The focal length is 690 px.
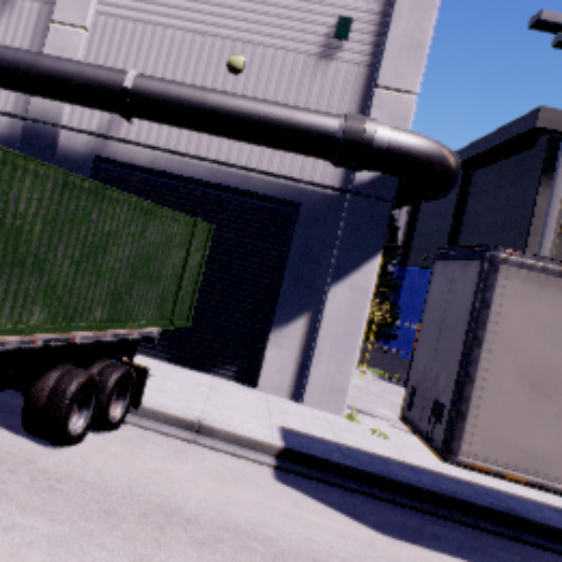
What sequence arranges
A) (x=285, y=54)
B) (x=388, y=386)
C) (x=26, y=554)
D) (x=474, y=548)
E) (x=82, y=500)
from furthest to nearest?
(x=388, y=386), (x=285, y=54), (x=474, y=548), (x=82, y=500), (x=26, y=554)

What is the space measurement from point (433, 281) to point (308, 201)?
5.11m

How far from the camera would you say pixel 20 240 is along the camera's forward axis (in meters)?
7.70

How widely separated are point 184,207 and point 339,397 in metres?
5.55

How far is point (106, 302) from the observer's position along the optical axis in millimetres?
10363

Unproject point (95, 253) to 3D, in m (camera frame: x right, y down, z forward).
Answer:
(-2.65, -0.40, 9.57)

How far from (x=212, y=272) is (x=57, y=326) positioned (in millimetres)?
7791

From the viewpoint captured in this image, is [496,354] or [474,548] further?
[474,548]

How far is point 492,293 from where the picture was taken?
973 cm

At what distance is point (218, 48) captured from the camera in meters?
16.2

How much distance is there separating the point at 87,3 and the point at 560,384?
12913mm

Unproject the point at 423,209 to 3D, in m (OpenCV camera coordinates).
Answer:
(8.50, -4.69, 45.63)

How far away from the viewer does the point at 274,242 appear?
658 inches

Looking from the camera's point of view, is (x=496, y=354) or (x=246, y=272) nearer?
(x=496, y=354)

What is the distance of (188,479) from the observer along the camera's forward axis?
9.79 m

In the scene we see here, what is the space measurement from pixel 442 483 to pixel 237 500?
464cm

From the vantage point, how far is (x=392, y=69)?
639 inches

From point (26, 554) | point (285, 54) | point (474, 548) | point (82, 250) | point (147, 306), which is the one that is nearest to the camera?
point (26, 554)

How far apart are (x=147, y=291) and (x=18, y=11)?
9.14 meters

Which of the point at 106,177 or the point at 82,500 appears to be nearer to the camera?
the point at 82,500

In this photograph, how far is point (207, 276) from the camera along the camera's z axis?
16.6 metres

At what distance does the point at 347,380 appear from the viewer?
16.4m

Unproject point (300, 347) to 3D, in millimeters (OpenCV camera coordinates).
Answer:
(320, 1448, 16521)
